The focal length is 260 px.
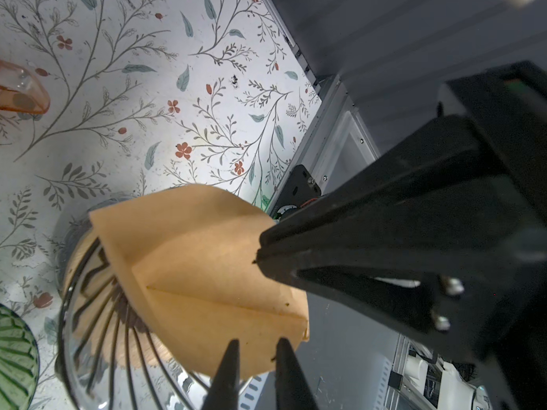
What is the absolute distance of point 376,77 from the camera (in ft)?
1.624

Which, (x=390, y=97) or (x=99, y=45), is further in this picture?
(x=390, y=97)

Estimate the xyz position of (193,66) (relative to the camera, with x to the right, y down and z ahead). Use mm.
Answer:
(-96, -153, 306)

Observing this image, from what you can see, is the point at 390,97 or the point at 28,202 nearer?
the point at 28,202

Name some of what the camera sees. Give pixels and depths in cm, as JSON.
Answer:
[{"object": "dripper", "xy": [108, 359], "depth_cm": 11.0}]

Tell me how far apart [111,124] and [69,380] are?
21.8cm

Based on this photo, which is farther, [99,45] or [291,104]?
[291,104]

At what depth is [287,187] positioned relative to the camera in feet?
1.306

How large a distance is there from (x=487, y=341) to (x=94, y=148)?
0.943 feet

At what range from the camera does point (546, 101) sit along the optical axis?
8.0 cm

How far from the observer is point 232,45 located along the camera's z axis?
347mm

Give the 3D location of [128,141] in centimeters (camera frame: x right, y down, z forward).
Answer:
(-14.4, -5.9, 25.4)

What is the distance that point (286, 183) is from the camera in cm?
39.9

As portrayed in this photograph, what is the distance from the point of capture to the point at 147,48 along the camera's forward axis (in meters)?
0.270

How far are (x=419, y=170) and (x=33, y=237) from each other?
269 mm

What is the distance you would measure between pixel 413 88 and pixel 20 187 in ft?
1.835

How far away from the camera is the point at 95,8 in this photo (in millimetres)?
238

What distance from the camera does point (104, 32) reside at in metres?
0.242
